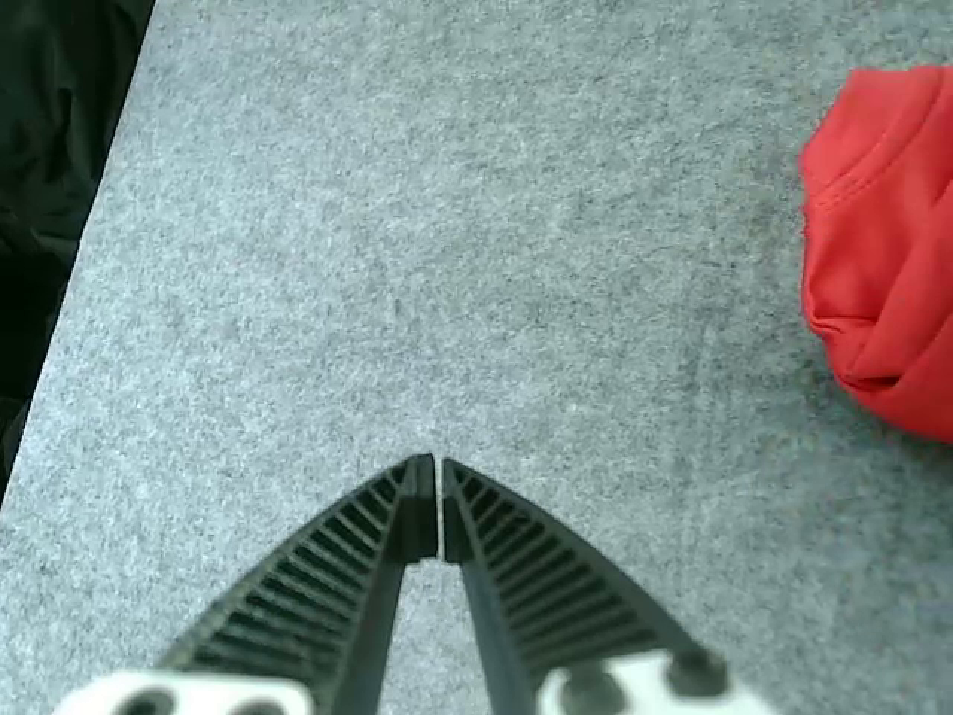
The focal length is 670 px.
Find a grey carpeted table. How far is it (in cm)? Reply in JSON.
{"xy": [445, 222], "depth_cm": 31.1}
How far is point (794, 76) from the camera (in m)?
0.261
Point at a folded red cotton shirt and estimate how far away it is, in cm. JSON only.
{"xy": [879, 282], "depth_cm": 20.6}
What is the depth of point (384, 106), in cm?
34.2
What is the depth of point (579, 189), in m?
0.287
